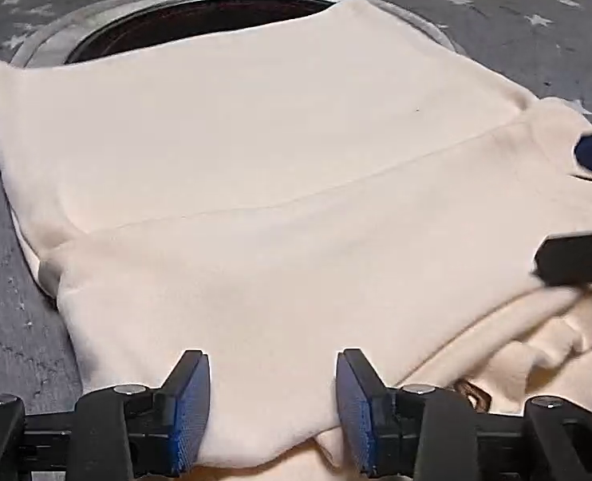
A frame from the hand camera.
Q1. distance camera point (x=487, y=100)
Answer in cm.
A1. about 32 centimeters

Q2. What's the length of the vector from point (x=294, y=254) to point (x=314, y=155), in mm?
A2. about 87 millimeters

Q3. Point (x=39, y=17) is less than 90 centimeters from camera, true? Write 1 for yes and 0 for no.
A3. 1

